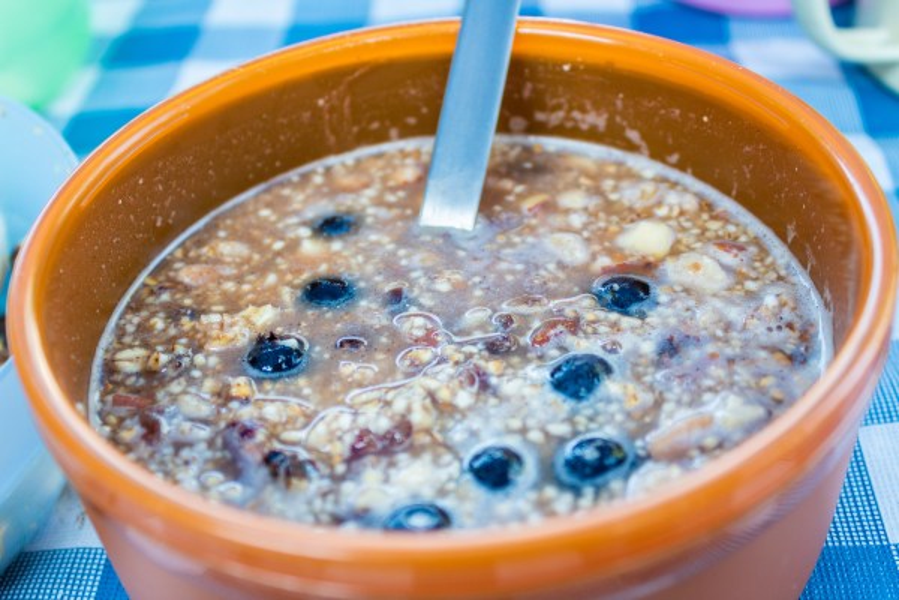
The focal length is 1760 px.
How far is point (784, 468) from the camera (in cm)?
22.8
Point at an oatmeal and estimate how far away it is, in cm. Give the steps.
Pixel: (456, 341)
Endpoints: (96, 371), (821, 311)
Size in pixels = √((821 - 96)² + (371 - 311)²) = 727 px
True size ≈ 11.7 cm
Depth = focal length × true size / size in pixels = 1760 × 11.7 / 727 = 28.3 cm
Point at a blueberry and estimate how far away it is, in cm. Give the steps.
Pixel: (592, 461)
Endpoints: (556, 468), (633, 452)
Size in pixels = √((633 - 556)² + (468 - 452)²) = 79 px
True size ≈ 1.1 cm
Depth = focal length × true size / size in pixels = 1760 × 1.1 / 79 = 24.5 cm
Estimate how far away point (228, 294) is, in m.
0.300
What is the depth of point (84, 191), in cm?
28.3
